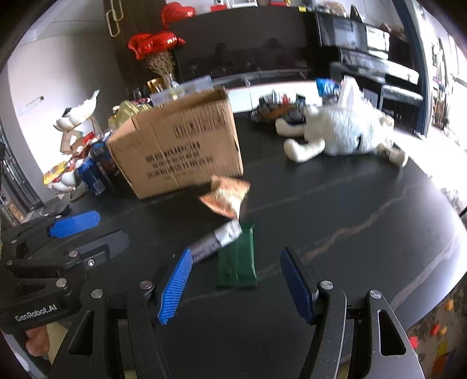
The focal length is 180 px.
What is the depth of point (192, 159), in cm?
30.4
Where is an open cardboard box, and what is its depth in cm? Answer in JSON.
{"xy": [178, 146], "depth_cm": 28.0}
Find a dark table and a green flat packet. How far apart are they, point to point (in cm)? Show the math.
Dark table: at (365, 210), depth ≈ 23.6 cm
Green flat packet: at (238, 259), depth ≈ 21.4 cm
Difference in the image plane ≈ 21.3 cm
Depth difference = 23.6 − 21.4 = 2.2 cm
Total distance = √(difference in the image plane² + depth difference²) = √(21.3² + 2.2²) = 21.4 cm
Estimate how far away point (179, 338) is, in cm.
15.9
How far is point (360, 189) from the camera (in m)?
0.267
